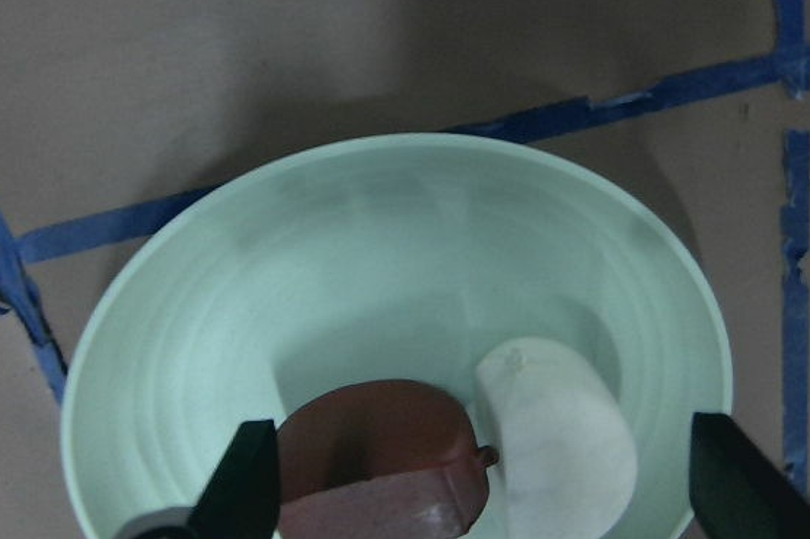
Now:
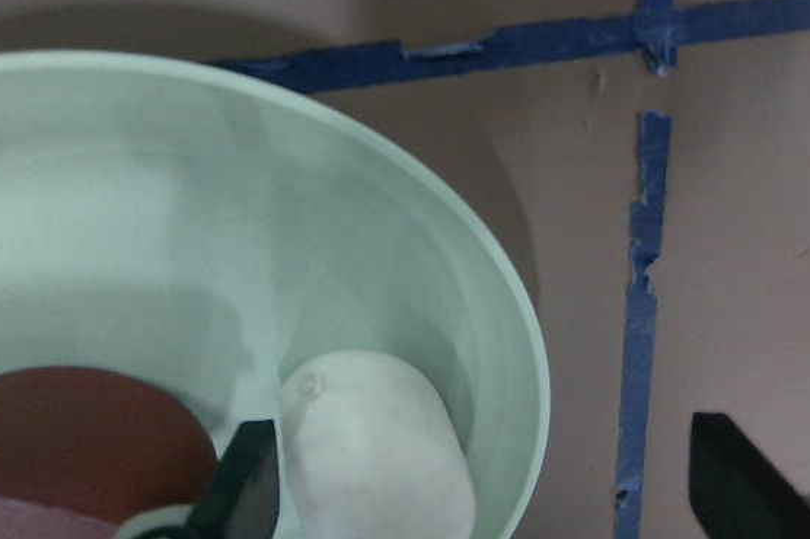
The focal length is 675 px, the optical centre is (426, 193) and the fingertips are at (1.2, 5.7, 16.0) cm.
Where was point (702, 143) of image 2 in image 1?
out of view
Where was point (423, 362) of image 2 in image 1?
[592, 348]
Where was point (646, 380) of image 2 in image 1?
[804, 361]
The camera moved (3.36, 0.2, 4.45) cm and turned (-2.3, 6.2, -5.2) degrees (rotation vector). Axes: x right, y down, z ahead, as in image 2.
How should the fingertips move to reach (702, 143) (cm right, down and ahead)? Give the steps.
Same point in image 1: out of view, so can't triangulate
Depth by eye ≈ 17.9 cm
Right of the camera = (x − centre x) × depth / focal length = (702 − 426) × 17.9 / 675 = 7.3 cm
Down from the camera = (y − centre y) × depth / focal length = (143 − 193) × 17.9 / 675 = -1.3 cm
From the fingertips = (right, down, depth) − fingertips = (7.3, -1.3, 17.9) − (1.2, 5.7, 16.0) = (6.1, -7.0, 1.9) cm
Is that point where the fingertips would close? no
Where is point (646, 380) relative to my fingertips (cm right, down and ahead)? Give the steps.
Same point in image 1: (804, 361)
Lens distortion: small
Without the rotation = (804, 361) rotated by (2.3, -6.2, 5.2) degrees = (696, 353)
Parallax in x = 696 − 646 = 50 px
Pixels from centre = 696 − 426 = 270 px
Depth = (focal length × move right − pixels from centre × move ahead) / parallax = (675 × 3.36 − 270 × 4.45) / 50 = (2268 − 1201.5) / 50 = 1066.5 / 50 = 21.3 cm
Right of the camera = (x − centre x) × depth / focal length = (646 − 426) × 21.3 / 675 = 6.9 cm
Down from the camera = (y − centre y) × depth / focal length = (380 − 193) × 21.3 / 675 = 5.9 cm
From the fingertips = (right, down, depth) − fingertips = (6.9, 5.9, 21.3) − (1.2, 5.7, 16.0) = (5.7, 0.2, 5.3) cm
Is that point where the fingertips would close? no
